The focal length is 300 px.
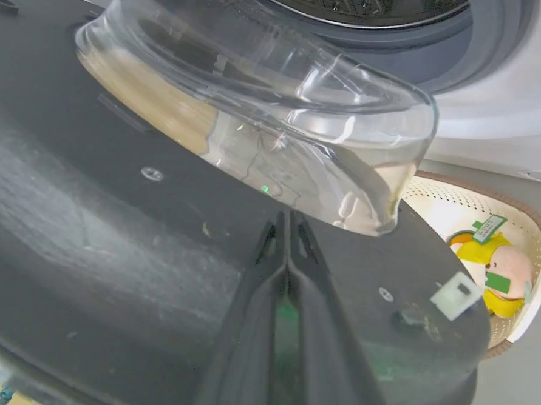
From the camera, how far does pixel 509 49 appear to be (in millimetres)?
194

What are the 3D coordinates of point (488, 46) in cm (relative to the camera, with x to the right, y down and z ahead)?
(15.3, -10.9, 20.0)

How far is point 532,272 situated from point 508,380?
0.742ft

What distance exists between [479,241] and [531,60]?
0.309m

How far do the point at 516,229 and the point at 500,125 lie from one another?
19.7cm

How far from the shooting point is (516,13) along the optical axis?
0.530 feet

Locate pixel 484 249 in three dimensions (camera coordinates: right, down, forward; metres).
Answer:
(0.311, 0.068, 0.421)

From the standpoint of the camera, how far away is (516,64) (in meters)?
0.207

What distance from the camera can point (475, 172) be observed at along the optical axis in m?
0.489

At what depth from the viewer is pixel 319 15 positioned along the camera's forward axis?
1.360 ft

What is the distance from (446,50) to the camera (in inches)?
10.17

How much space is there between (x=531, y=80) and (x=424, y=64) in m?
0.094

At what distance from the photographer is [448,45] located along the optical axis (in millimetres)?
257

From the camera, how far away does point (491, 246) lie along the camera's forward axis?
41.6cm

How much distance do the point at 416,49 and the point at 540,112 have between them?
0.428 ft

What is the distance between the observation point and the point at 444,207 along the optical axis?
576 mm

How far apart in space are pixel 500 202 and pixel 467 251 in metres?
0.086

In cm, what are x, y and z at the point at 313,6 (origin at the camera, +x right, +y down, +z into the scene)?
(6.1, -27.9, 41.9)
